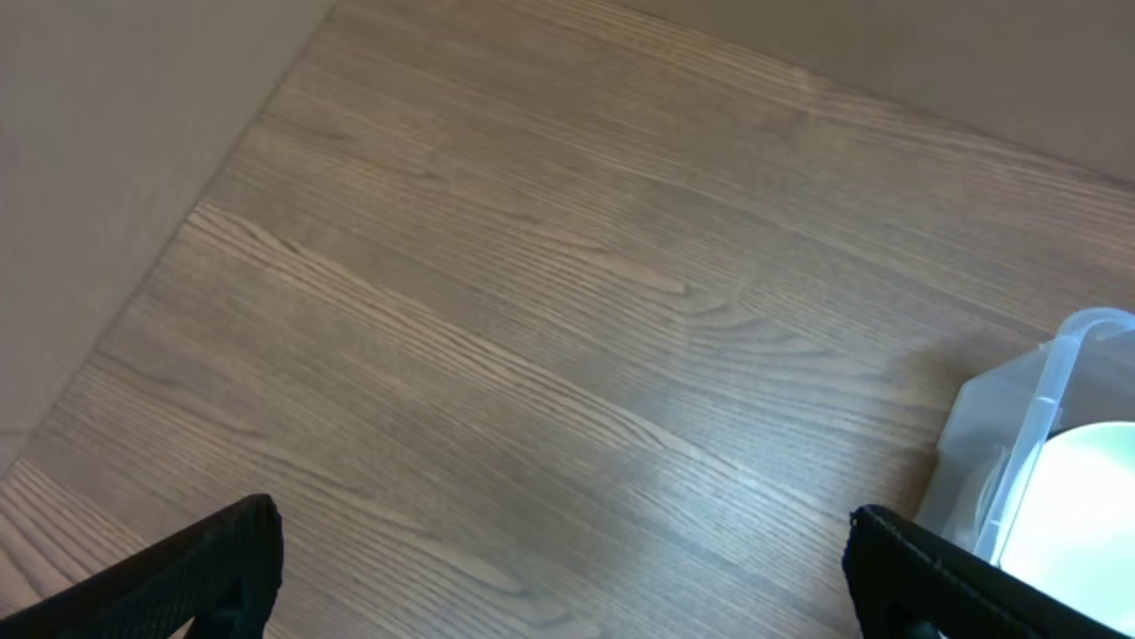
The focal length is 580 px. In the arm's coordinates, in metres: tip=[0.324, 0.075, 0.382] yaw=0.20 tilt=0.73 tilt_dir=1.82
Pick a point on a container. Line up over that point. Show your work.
Container: pixel (1061, 389)
Where the gripper would land: (589, 493)
Error right in the image ≈ 0.283 m
Error up in the image ≈ 0.062 m
Image right, in the arm's axes = (cos(yaw), sin(yaw)) = (cos(0.20), sin(0.20)) = (0.980, 0.199)
Image up, in the arm's axes = (-sin(yaw), cos(yaw)) = (-0.199, 0.980)
Move = error right × image right + error up × image up = 0.283 × (0.980, 0.199) + 0.062 × (-0.199, 0.980) = (0.265, 0.117) m
Goal = tip + move = (0.324, 0.075) + (0.265, 0.117) = (0.589, 0.192) m
Length of the move = √(0.265² + 0.117²) = 0.290 m
Lined up before the move (within 0.02 m)? 0.290 ≥ 0.02, so no
